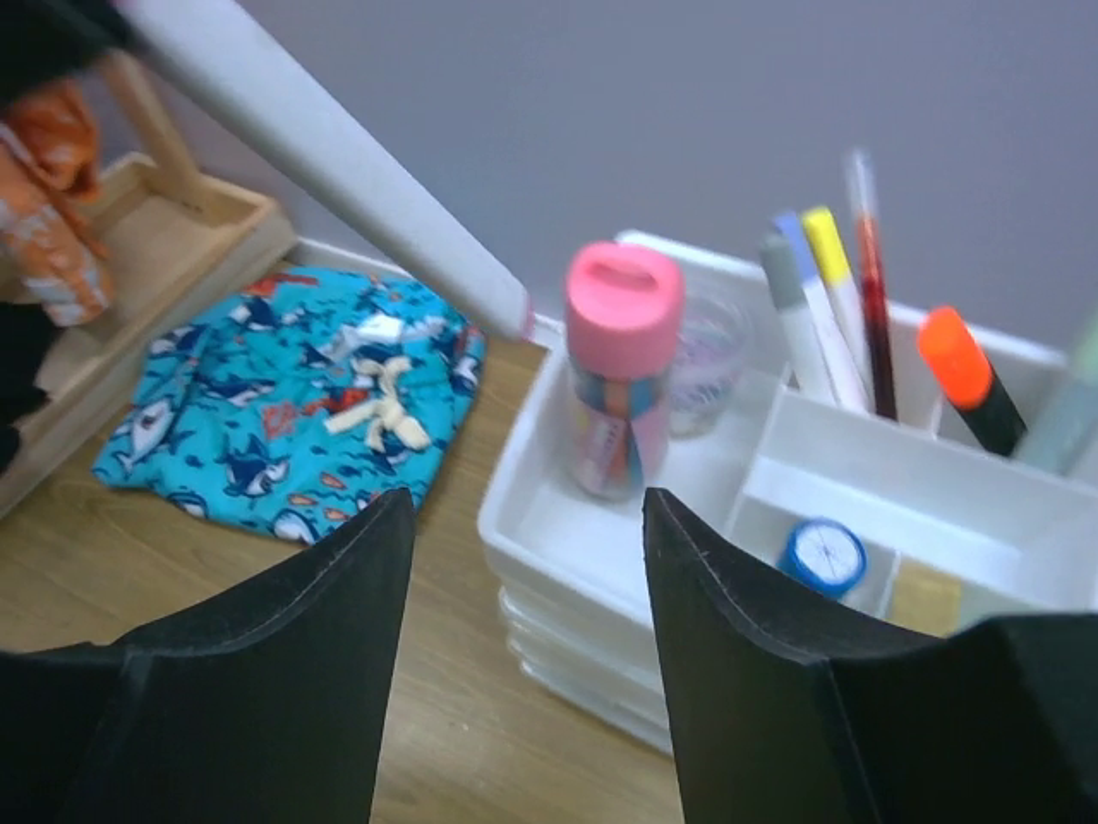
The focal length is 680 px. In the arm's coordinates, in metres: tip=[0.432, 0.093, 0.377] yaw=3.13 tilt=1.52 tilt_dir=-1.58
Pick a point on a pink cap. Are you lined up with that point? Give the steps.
Pink cap: at (623, 290)
Where the gripper would land if lowered vertically: (567, 778)
Offset right in the image ≈ 0.029 m
Offset up in the image ≈ 0.096 m
Image right, in the arm's axes = (cos(yaw), sin(yaw)) = (cos(3.13), sin(3.13)) = (-1.000, 0.012)
Image up, in the arm's axes = (-sin(yaw), cos(yaw)) = (-0.012, -1.000)
Move = offset right * image right + offset up * image up = 0.029 * (-1.000, 0.012) + 0.096 * (-0.012, -1.000) = (-0.030, -0.096) m
Target = tip + move = (0.432, 0.093) + (-0.030, -0.096) = (0.402, -0.003) m
Length of the move = sqrt((-0.030)^2 + (-0.096)^2) = 0.101 m
Lined up (within 0.02 m)? 0.101 >= 0.02, so no
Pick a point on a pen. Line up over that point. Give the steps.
Pen: at (860, 175)
Where the gripper would land if lowered vertically: (567, 778)
Offset right in the image ≈ 0.140 m
Offset up in the image ≈ 0.186 m
Image right, in the arm's axes = (cos(yaw), sin(yaw)) = (cos(3.13), sin(3.13)) = (-1.000, 0.012)
Image up, in the arm's axes = (-sin(yaw), cos(yaw)) = (-0.012, -1.000)
Move = offset right * image right + offset up * image up = 0.140 * (-1.000, 0.012) + 0.186 * (-0.012, -1.000) = (-0.142, -0.184) m
Target = tip + move = (0.432, 0.093) + (-0.142, -0.184) = (0.290, -0.091) m
Length of the move = sqrt((-0.142)^2 + (-0.184)^2) = 0.232 m
Lined up to begin with (within 0.02 m)? 0.232 >= 0.02, so no
